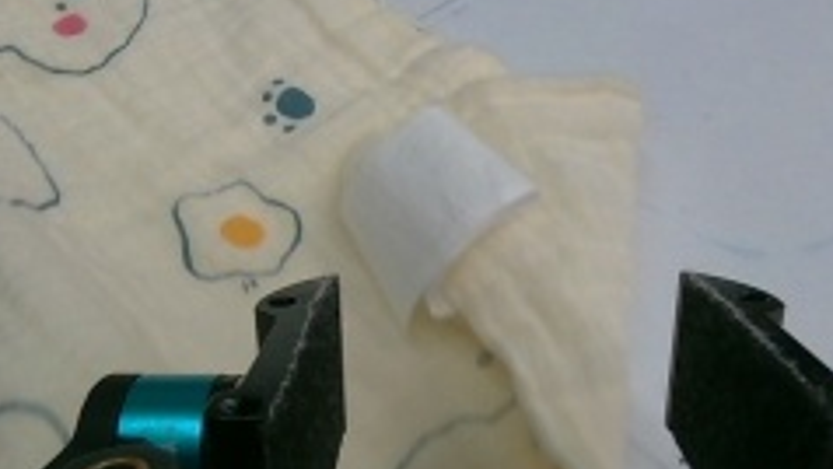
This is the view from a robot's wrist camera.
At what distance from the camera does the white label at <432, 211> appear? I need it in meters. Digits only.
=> 0.166
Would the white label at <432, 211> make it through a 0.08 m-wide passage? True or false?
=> True.
